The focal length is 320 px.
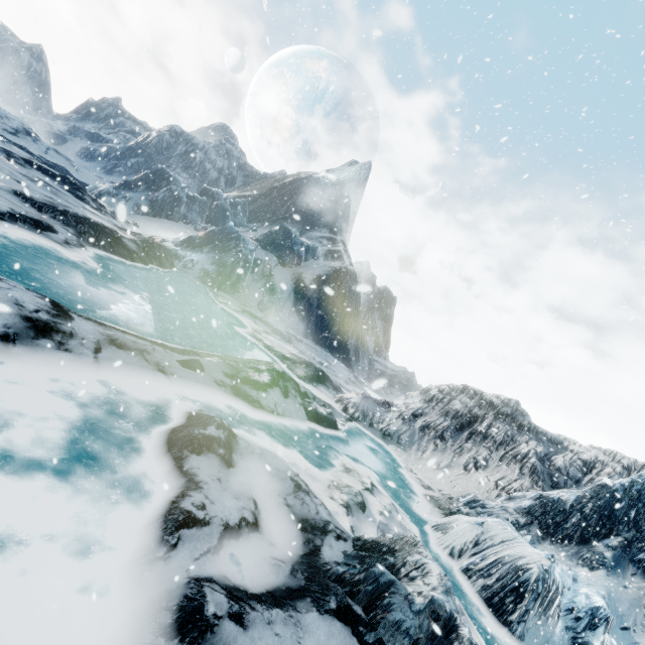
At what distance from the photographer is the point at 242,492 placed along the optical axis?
17.6ft

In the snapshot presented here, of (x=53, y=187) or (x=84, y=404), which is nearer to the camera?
(x=84, y=404)

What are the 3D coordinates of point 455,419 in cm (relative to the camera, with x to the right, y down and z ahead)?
(675, 496, 1644)

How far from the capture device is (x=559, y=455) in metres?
15.2

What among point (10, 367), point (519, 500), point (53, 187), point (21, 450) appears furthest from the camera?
point (53, 187)

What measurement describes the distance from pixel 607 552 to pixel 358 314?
110 ft

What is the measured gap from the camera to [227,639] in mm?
3037

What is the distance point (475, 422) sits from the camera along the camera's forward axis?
16.3 m

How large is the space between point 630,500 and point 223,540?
46.6 ft

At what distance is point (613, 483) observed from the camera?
37.8 feet

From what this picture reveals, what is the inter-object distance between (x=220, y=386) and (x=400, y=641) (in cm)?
664

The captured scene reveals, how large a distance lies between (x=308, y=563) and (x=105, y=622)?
259 cm

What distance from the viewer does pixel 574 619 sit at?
7.32 meters

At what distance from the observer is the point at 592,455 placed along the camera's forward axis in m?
15.4

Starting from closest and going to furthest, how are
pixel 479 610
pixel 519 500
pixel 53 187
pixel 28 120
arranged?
1. pixel 479 610
2. pixel 519 500
3. pixel 53 187
4. pixel 28 120

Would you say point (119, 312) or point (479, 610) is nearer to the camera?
point (479, 610)

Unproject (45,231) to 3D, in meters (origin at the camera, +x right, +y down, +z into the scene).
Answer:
(-10.41, -3.43, 12.13)

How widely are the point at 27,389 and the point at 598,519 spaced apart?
51.7ft

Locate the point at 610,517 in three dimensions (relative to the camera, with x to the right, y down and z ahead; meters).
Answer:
(9.59, 6.50, 10.75)

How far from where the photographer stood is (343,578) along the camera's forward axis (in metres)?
4.32

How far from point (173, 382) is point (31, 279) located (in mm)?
5062

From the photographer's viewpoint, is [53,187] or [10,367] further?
[53,187]

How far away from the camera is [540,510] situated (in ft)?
35.7
